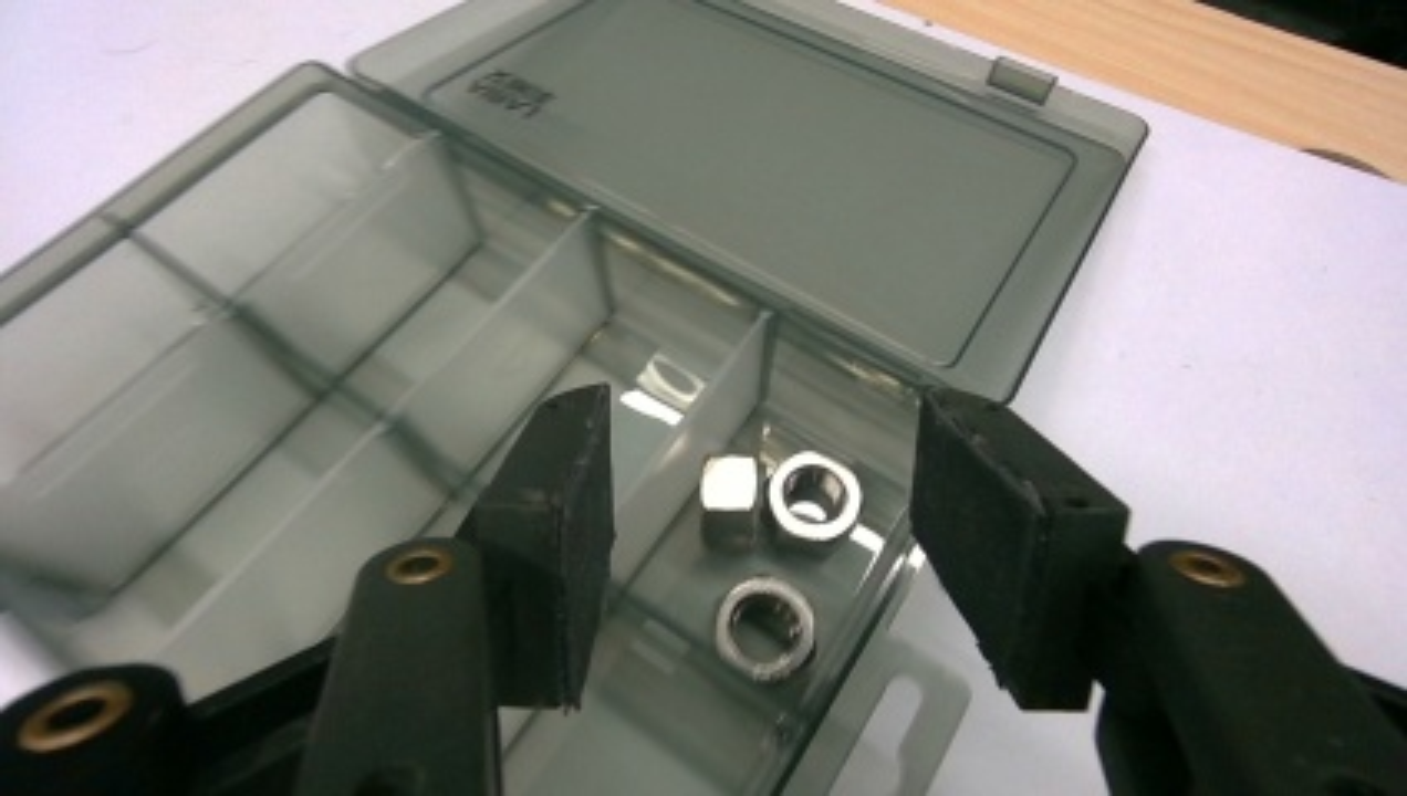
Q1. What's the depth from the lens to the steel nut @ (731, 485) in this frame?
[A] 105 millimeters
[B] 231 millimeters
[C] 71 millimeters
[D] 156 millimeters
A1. D

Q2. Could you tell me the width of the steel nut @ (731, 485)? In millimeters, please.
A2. 11 millimeters

